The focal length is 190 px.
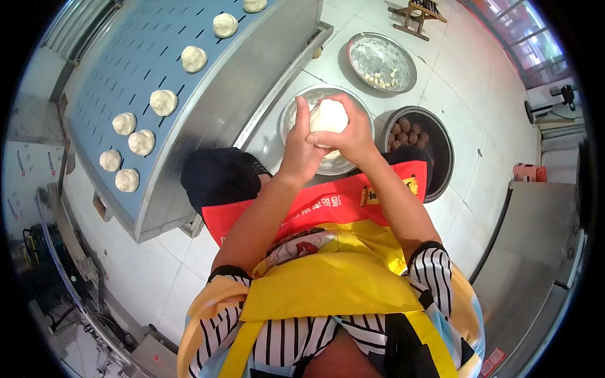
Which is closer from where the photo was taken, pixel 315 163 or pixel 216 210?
pixel 315 163

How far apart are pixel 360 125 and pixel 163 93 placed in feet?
1.404

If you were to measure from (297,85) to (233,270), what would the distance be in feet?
2.688

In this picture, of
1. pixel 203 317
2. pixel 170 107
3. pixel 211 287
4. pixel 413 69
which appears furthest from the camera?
pixel 413 69

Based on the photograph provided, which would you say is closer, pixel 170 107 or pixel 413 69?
pixel 170 107

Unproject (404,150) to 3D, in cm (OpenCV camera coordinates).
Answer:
(31.2, -10.7, 49.3)

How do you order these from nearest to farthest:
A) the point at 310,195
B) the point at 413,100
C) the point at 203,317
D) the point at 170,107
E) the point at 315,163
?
the point at 203,317
the point at 315,163
the point at 170,107
the point at 310,195
the point at 413,100

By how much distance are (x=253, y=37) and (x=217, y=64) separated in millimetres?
120

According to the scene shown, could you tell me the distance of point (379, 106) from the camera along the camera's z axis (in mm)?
846

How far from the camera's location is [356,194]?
50.4 cm

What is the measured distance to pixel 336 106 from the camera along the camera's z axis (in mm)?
252

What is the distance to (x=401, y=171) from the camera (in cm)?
43.3

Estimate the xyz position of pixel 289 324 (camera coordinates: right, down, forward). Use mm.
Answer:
(-8, 157, 180)

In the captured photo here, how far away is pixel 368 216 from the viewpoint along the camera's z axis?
474mm

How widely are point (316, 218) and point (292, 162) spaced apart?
0.248 m

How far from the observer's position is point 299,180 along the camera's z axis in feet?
0.968

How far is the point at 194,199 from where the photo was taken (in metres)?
0.417

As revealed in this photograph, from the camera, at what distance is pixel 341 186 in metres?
0.527

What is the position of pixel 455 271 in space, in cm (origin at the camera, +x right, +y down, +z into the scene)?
(24.4, 13.0, 20.0)

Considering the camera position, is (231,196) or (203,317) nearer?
(203,317)

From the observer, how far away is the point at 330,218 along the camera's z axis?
1.647 feet

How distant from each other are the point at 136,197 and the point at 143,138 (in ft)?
0.580

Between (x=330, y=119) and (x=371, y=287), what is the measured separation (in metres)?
0.235
